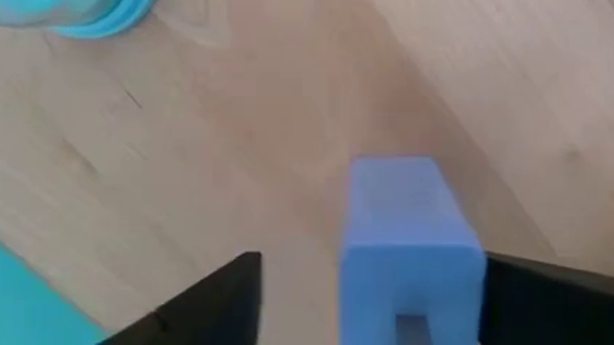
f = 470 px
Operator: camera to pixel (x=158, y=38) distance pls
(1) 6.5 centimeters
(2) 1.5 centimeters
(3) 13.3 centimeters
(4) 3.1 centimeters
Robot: (3)
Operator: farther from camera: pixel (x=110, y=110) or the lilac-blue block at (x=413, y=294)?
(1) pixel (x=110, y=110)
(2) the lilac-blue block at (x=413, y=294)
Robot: (1)
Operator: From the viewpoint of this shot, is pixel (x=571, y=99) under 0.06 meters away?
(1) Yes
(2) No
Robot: (2)
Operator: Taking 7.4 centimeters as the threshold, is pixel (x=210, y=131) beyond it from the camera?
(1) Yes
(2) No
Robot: (1)
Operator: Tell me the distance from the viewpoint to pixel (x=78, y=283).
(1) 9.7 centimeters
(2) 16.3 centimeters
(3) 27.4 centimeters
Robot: (2)
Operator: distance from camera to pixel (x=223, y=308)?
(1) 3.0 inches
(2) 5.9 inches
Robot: (1)
